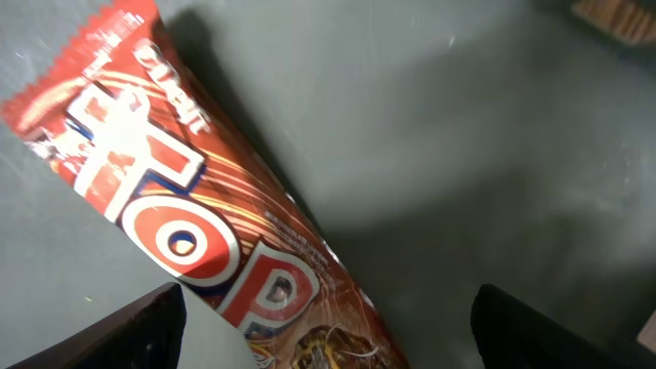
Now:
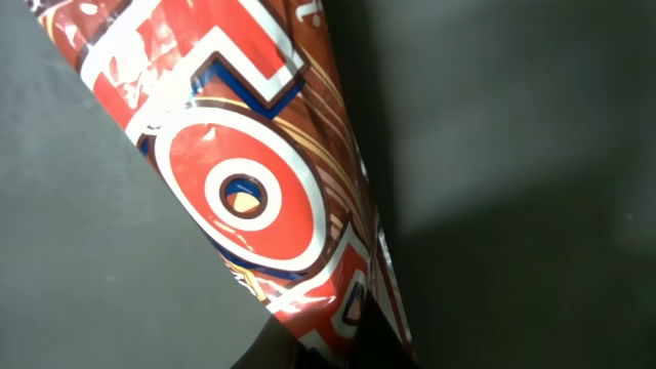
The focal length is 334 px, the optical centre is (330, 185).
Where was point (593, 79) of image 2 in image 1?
[464, 160]
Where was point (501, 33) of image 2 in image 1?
[404, 128]
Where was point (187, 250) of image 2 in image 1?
[163, 274]
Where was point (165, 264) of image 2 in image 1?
[144, 286]
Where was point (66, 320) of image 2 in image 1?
[45, 335]
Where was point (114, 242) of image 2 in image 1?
[100, 267]
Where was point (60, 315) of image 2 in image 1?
[41, 330]
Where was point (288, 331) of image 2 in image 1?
on the gripper
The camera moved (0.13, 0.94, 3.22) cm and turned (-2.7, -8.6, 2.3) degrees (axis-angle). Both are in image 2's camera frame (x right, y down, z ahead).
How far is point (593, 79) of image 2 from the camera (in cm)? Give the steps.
In image 1: (464, 160)
Lens distortion: small
With the camera's turn undone = (464, 160) rotated by (2.7, 8.6, -2.3) degrees = (526, 135)
Shift in x = 526 - 593 = -67 px
Pixels from centre = 526 - 330 = 196 px
Depth = (focal length · move right - pixels from centre · move ahead) / shift = (334 · 0.13 - 196 · 3.22) / (-67) = (43.42 - 631.12) / (-67) = -587.7 / (-67) = 8.8 cm
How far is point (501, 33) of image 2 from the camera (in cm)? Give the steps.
In image 1: (404, 128)
Lens distortion: small
With the camera's turn undone = (404, 128) rotated by (2.7, 8.6, -2.3) degrees = (457, 104)
Shift in y = 104 - 33 = 71 px
Pixels from centre = 104 - 185 = -81 px
Depth = (focal length · move down - pixels from centre · move ahead) / shift = (334 · 0.94 - (-81) · 3.22) / 71 = (313.96 - (-260.82)) / 71 = 574.78 / 71 = 8.1 cm
